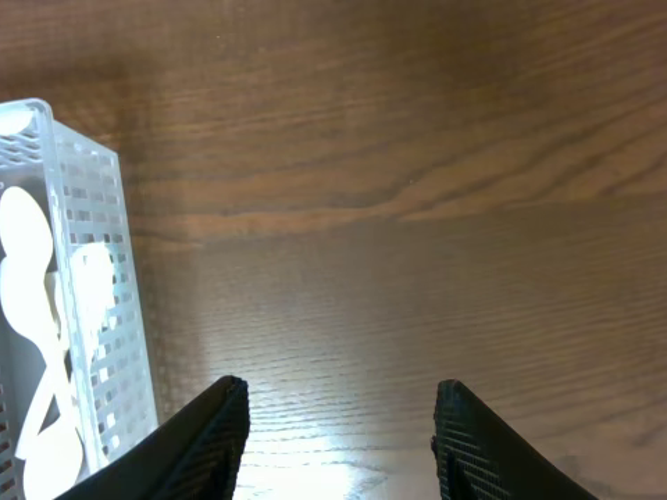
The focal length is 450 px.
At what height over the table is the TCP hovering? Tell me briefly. The fingertips are 228 mm off the table.
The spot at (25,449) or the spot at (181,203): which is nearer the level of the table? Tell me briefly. The one that's lower is the spot at (181,203).
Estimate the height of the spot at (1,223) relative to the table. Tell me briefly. Relative to the table, the height of the spot at (1,223) is 15 mm.
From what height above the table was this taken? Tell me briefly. The lens's height over the table is 322 mm.
